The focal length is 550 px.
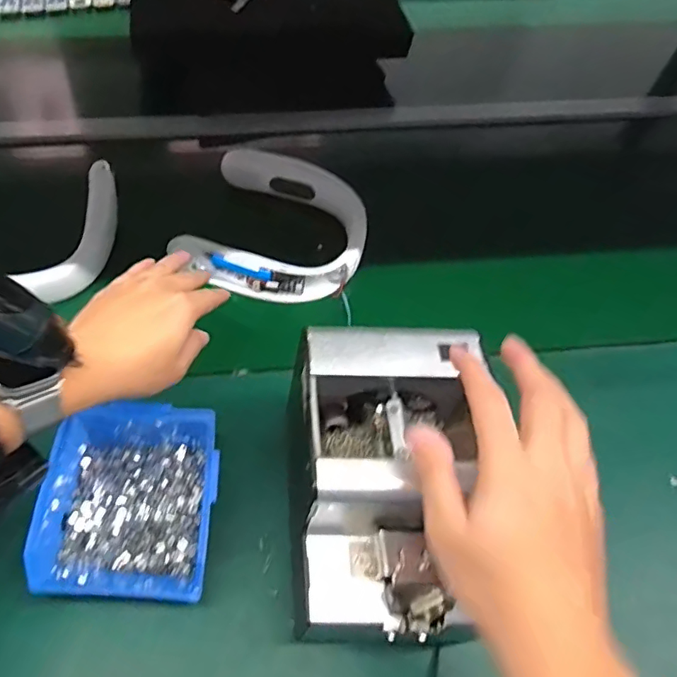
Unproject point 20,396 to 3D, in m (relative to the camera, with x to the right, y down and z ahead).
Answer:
(-0.172, 0.032, 0.272)

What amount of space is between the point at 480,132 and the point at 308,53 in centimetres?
31.6

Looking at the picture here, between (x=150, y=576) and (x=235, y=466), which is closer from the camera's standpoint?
(x=150, y=576)

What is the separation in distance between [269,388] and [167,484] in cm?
12.5

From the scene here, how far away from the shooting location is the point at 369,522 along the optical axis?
0.38 m

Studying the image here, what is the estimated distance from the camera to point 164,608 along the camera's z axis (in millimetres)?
405

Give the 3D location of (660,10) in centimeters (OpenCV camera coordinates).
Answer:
(75.2, -79.2, 143.3)

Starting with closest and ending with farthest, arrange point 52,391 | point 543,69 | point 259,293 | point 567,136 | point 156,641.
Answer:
point 52,391
point 156,641
point 259,293
point 567,136
point 543,69

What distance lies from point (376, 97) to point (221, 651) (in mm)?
825

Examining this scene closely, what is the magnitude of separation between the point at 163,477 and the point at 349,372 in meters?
0.19

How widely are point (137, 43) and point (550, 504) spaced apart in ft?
2.68

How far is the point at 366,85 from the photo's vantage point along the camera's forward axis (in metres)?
0.90

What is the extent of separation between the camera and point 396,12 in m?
0.87

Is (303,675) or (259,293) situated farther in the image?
(259,293)

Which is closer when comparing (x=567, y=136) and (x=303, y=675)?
(x=303, y=675)

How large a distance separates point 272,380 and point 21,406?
0.26 meters

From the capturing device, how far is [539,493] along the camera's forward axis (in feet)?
0.98

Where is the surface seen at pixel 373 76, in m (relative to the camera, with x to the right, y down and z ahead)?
(0.051, -0.426, 0.892)

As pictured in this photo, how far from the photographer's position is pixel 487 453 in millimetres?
310

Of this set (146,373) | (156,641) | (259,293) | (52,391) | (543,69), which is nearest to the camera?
(52,391)

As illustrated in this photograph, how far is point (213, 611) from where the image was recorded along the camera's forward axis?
411 mm

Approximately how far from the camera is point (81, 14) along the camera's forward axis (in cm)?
96.0

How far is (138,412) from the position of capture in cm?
47.7
